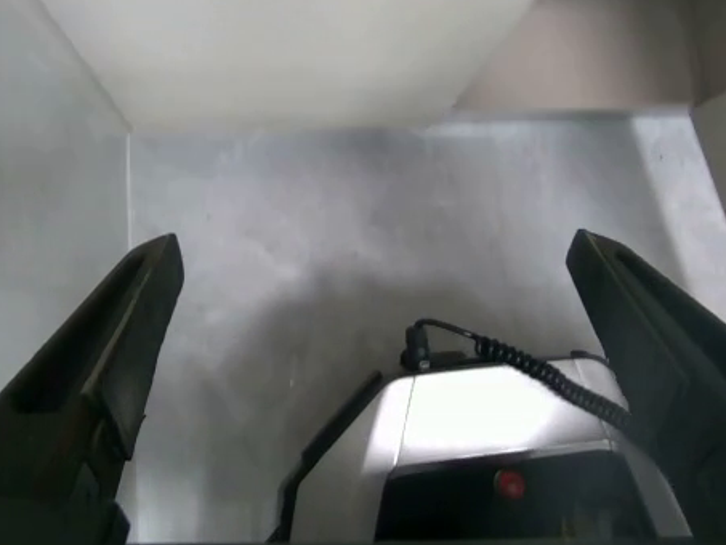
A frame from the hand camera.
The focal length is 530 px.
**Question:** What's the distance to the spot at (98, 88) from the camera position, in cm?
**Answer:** 53.0

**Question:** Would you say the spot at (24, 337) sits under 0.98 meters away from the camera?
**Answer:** Yes.

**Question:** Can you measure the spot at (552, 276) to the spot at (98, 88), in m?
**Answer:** 0.687

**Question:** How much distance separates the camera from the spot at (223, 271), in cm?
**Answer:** 77.1

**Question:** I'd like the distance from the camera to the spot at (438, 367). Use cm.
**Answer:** 55.3

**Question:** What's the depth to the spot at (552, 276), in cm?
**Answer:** 84.3

